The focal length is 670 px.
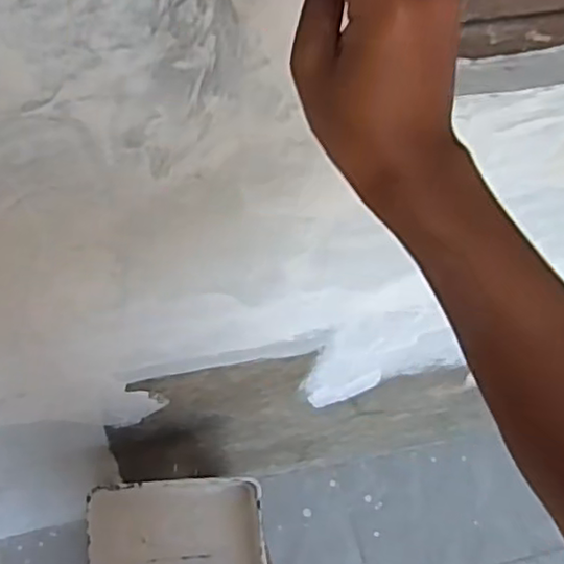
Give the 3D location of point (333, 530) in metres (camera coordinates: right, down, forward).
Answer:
(0.120, 0.577, 1.524)

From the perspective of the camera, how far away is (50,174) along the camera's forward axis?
0.532 meters

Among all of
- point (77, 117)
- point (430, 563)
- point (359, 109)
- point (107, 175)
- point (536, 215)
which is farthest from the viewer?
point (430, 563)

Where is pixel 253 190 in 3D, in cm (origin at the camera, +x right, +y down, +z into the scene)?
(-2.8, -8.0, 62.7)

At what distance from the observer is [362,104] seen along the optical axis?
1.064 feet

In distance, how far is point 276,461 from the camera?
145.2 cm

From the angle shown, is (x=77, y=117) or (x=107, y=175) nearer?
(x=77, y=117)

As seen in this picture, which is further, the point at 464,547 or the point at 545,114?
the point at 464,547

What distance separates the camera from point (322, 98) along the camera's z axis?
334 millimetres

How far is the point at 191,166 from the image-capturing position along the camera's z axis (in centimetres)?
56.5

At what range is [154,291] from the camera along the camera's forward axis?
71.1 centimetres

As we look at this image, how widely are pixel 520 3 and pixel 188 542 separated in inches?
33.11

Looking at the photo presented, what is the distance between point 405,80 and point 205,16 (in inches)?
7.81

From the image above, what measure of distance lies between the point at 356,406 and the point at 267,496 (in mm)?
398

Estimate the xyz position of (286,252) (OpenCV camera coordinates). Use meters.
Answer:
(0.003, -0.029, 0.741)

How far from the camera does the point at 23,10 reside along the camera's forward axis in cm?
41.3

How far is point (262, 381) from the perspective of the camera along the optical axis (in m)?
1.039

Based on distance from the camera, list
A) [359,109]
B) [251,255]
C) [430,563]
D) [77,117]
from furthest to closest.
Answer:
1. [430,563]
2. [251,255]
3. [77,117]
4. [359,109]

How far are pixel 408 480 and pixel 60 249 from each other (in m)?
1.188

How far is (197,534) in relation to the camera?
1.037 metres

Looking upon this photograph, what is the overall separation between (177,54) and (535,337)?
29.5 centimetres

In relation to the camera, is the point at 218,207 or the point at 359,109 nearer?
the point at 359,109

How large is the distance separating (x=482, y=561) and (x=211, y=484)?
0.774 metres
